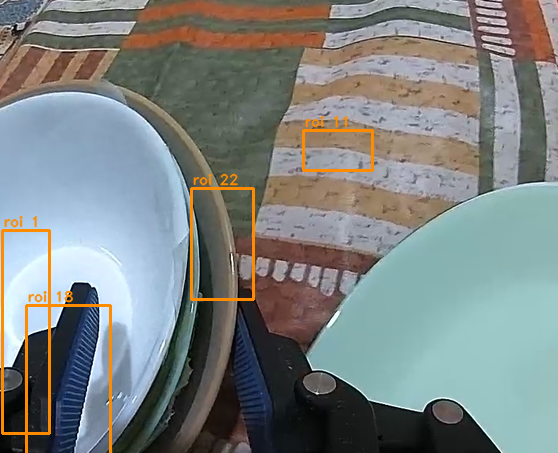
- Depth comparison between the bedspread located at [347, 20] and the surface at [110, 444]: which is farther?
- The bedspread located at [347, 20].
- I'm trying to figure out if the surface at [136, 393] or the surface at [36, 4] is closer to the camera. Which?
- The surface at [136, 393].
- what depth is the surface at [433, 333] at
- 13.2 cm.
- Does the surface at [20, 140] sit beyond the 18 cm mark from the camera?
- No.
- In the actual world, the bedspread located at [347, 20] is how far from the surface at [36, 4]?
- 53.6 cm.
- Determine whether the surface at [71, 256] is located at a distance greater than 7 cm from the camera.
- Yes.
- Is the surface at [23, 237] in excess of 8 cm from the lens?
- Yes.
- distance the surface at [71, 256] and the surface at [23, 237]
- 2.4 cm.
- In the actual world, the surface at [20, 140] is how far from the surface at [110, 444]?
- 11.8 cm.
